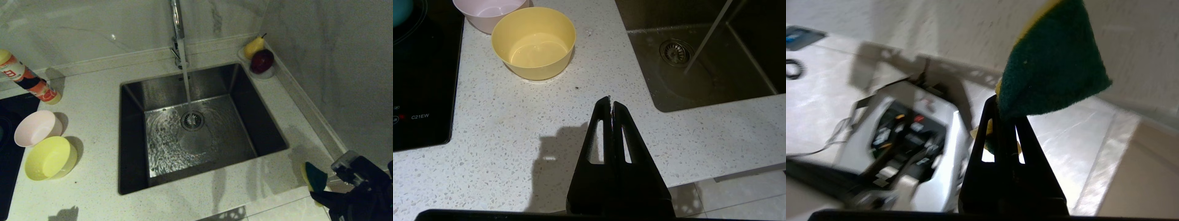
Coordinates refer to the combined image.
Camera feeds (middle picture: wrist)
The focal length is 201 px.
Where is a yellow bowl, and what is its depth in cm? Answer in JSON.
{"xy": [534, 43], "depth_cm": 33.8}
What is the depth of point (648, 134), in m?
0.28
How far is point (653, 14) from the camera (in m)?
0.64
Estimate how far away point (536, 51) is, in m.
0.33
